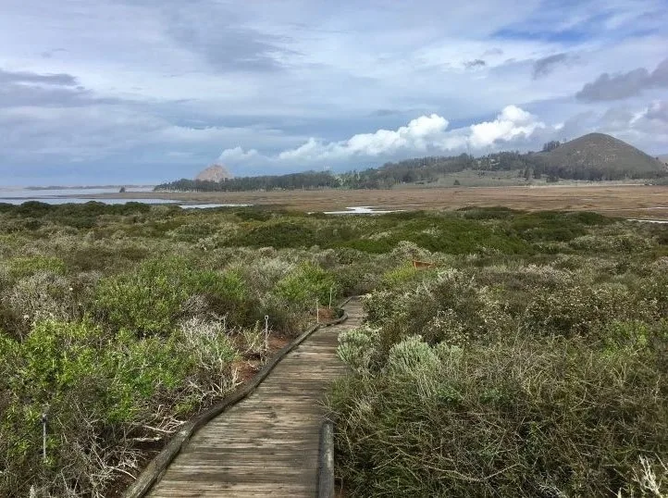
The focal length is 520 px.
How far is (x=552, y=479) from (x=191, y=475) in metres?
3.19

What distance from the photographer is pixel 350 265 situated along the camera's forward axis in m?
20.5

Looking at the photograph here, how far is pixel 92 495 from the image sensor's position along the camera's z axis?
174 inches

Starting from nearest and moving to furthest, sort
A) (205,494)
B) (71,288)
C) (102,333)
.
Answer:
(205,494), (102,333), (71,288)

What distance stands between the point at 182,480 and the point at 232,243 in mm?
25017

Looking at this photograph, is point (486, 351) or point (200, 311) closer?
point (486, 351)

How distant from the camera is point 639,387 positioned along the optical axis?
401cm

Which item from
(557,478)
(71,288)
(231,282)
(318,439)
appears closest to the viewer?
(557,478)

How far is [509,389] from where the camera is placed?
447 centimetres

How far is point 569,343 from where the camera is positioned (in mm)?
5652

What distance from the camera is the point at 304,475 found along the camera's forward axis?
499cm

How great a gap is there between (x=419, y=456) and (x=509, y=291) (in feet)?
22.6

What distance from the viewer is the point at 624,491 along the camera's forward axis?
365 cm

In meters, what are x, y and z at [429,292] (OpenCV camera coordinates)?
(1.55, 0.70, 8.46)

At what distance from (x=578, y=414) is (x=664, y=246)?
29.3m

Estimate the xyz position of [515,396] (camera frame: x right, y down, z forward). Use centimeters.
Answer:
(153, 124, 439)

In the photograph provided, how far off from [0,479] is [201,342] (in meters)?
3.25

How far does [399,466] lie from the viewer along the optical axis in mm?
4461

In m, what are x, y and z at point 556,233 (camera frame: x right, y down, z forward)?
(14.40, -0.99, 33.75)

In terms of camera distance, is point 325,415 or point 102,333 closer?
point 325,415

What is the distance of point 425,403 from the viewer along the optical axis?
4.69m

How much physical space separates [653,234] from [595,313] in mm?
33215

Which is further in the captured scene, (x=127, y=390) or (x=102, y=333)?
(x=102, y=333)
